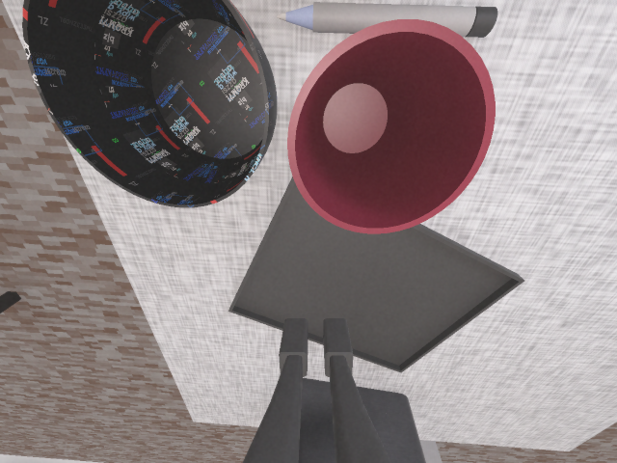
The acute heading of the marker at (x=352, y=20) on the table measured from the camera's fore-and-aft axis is 87 deg.
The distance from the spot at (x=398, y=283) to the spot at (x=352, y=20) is 25.7 cm.
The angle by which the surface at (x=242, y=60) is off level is 0 deg.
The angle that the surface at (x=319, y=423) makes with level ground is 90 deg.
